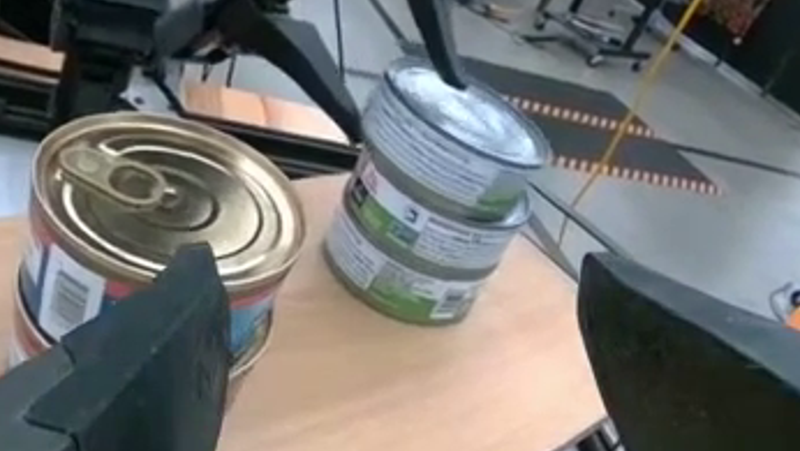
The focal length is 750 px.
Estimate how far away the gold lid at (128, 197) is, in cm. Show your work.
Real span ~ 8.3 cm
Edges: (35, 191), (302, 210)
Apparent span = sqrt((302 - 35)**2 + (210 - 191)**2) = 268 px
Depth = focal length * real span / apparent span = 750 * 8.3 / 268 = 23.2 cm
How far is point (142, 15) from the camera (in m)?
0.591
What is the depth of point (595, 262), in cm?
10.3
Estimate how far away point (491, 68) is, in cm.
380.2
